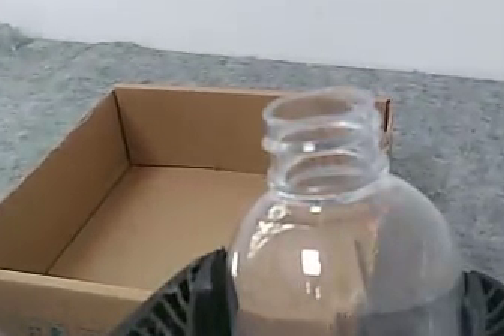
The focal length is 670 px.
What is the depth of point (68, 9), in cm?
51.9
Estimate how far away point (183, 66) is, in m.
0.488
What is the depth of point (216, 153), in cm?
36.4
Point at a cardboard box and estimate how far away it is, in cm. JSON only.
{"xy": [147, 188], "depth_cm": 35.7}
